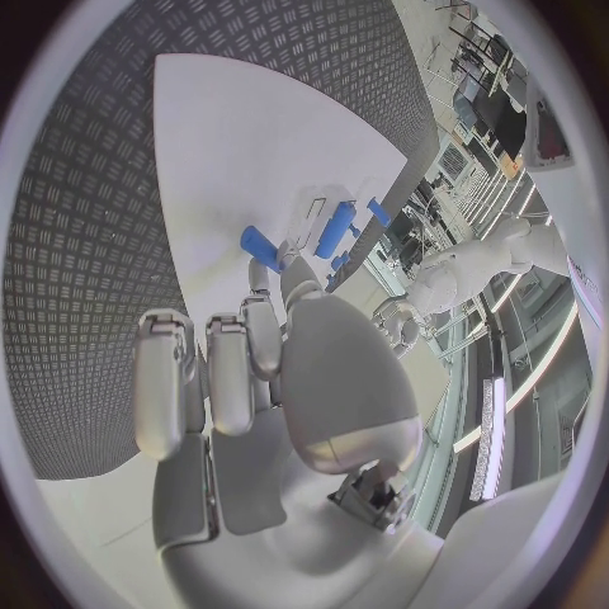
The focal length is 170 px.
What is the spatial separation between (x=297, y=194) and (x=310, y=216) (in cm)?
2.3

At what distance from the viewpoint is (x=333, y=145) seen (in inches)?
4.82

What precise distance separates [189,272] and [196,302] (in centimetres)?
3.5

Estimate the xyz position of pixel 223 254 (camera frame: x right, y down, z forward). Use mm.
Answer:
(-60, -32, 127)

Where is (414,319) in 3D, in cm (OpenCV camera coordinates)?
(27.5, 2.9, 35.3)

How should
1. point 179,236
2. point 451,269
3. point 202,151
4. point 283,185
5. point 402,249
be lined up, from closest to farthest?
point 202,151, point 179,236, point 283,185, point 451,269, point 402,249

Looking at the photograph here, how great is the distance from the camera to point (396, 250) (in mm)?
1667

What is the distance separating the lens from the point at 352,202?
0.179 meters

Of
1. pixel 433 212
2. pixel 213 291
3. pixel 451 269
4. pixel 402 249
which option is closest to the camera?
pixel 213 291

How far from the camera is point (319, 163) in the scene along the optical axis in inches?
5.05

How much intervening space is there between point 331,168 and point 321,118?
0.165 ft

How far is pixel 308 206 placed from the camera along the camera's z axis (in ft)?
0.478

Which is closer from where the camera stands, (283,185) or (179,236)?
(179,236)

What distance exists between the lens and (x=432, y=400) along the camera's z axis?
3.328ft

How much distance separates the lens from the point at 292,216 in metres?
0.157

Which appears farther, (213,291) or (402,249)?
(402,249)

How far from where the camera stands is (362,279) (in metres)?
1.254

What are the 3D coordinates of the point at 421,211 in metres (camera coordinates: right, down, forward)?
(0.600, -0.363, 0.659)

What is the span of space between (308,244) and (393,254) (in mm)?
1902

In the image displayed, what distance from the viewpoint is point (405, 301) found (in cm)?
36.5

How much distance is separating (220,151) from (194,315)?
124mm

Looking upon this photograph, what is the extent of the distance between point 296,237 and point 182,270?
110 mm

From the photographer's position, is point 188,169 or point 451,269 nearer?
point 188,169
